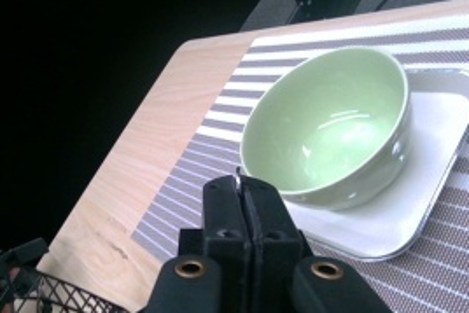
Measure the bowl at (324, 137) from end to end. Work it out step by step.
Actual size ≈ 11.8 cm
Edges: (245, 128), (408, 128)
Size in pixels = 408 - 245 = 163 px
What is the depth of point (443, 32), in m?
0.308
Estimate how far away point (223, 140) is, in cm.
43.4
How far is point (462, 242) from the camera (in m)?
0.225
